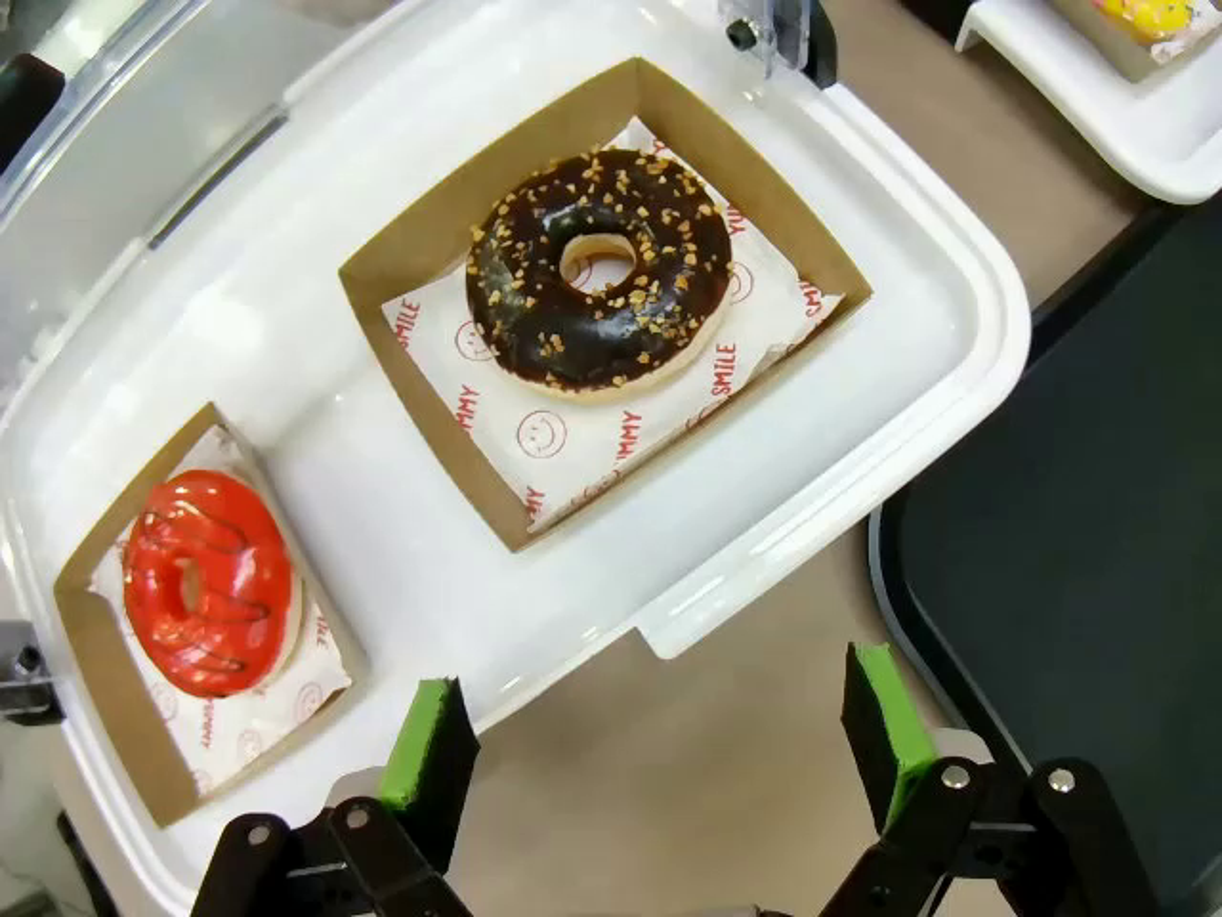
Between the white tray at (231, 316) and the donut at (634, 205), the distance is 0.193 m.
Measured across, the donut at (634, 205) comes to 0.088 m.
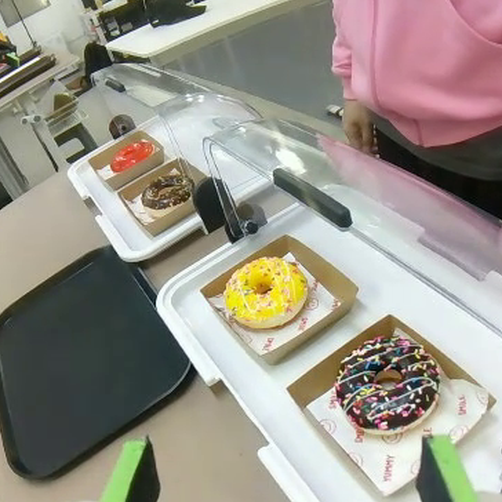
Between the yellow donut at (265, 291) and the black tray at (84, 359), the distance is 0.252 m.
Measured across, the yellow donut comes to 0.092 m.
